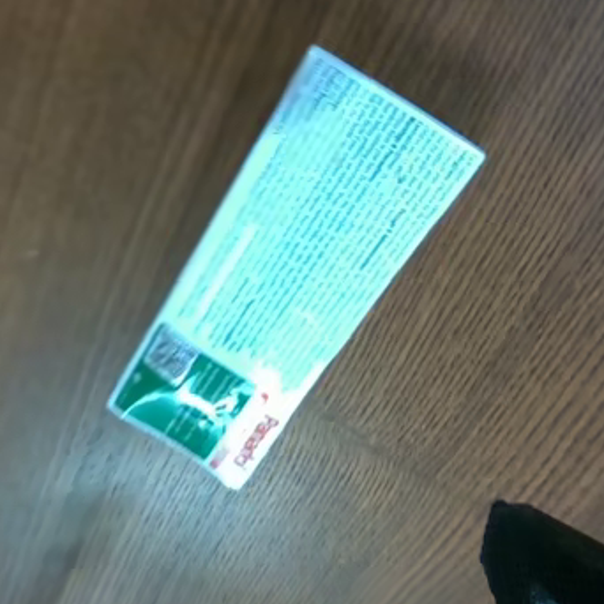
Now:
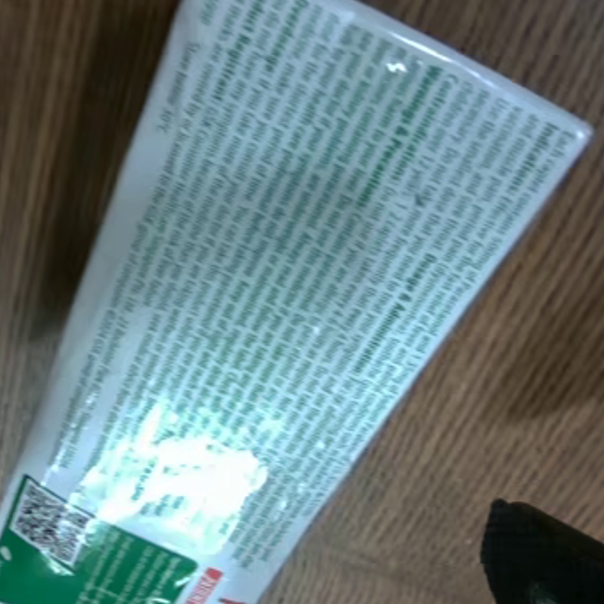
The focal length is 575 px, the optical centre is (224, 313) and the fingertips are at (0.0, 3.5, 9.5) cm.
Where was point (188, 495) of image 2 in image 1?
[257, 338]
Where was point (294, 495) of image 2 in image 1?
[317, 344]
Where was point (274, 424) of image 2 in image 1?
[312, 298]
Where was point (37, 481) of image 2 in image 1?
[169, 326]
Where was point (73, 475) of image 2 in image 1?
[192, 323]
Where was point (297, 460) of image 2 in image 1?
[322, 321]
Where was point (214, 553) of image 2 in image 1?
[266, 381]
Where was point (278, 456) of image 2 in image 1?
[312, 317]
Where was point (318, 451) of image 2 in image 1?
[334, 316]
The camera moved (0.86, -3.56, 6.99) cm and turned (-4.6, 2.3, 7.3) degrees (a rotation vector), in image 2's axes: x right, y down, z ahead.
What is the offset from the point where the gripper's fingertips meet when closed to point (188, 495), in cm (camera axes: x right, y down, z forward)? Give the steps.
In image 1: (257, 338)
Lens distortion: small
With the camera's turn undone = (257, 338) rotated by (4.6, -2.3, -7.3) degrees = (234, 289)
Disparity in y = 289 - 495 = -206 px
Pixels from centre = 289 - 313 = -24 px
Depth = (focal length * move down - pixels from centre * move ahead) / disparity = (575 * (-3.56) - (-24) * 6.99) / (-206) = (-2047 - (-167.76)) / (-206) = -1879.24 / (-206) = 9.1 cm
Right of the camera = (x - centre x) * depth / focal length = (188 - 224) * 9.1 / 575 = -0.6 cm
Down from the camera = (y - centre y) * depth / focal length = (495 - 313) * 9.1 / 575 = 2.9 cm
Offset = (right, down, depth) - fingertips = (-0.6, 2.9, 9.1) - (0.0, 3.5, 9.5) = (-0.6, -0.6, -0.4) cm
Between the fingers? yes
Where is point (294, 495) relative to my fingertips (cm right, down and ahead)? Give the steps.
In image 1: (317, 344)
Lens distortion: small
With the camera's turn undone = (317, 344) rotated by (4.6, -2.3, -7.3) degrees = (294, 287)
Disparity in y = 287 - 495 = -208 px
Pixels from centre = 287 - 313 = -26 px
Depth = (focal length * move down - pixels from centre * move ahead) / disparity = (575 * (-3.56) - (-26) * 6.99) / (-208) = (-2047 - (-181.74)) / (-208) = -1865.26 / (-208) = 9.0 cm
Right of the camera = (x - centre x) * depth / focal length = (294 - 224) * 9.0 / 575 = 1.1 cm
Down from the camera = (y - centre y) * depth / focal length = (495 - 313) * 9.0 / 575 = 2.8 cm
Offset = (right, down, depth) - fingertips = (1.1, 2.8, 9.0) - (0.0, 3.5, 9.5) = (1.1, -0.7, -0.5) cm
Between the fingers? yes
